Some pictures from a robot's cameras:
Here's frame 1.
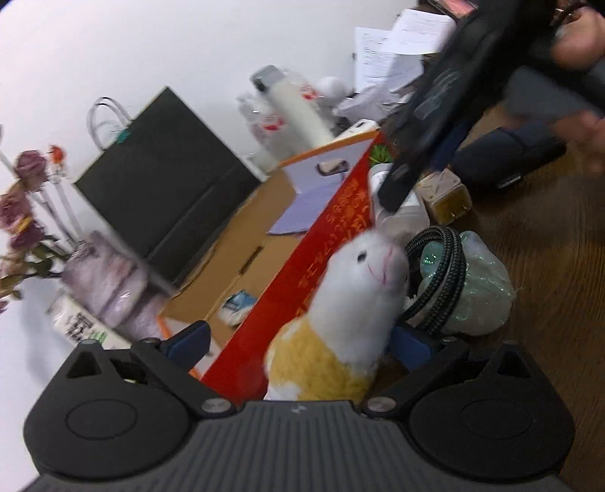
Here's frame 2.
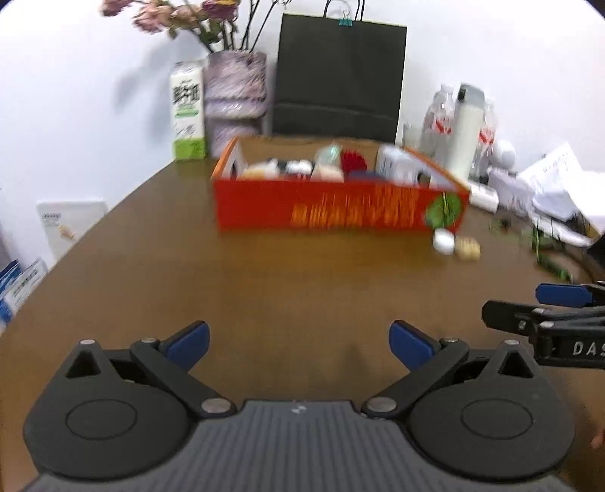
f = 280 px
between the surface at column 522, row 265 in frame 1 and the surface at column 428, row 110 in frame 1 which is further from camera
The surface at column 522, row 265 in frame 1.

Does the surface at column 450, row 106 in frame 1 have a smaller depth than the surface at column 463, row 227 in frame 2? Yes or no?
Yes.

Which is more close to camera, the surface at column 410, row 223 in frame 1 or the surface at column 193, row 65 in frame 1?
The surface at column 410, row 223 in frame 1.

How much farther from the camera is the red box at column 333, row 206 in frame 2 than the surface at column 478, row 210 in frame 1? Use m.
0.102 metres.

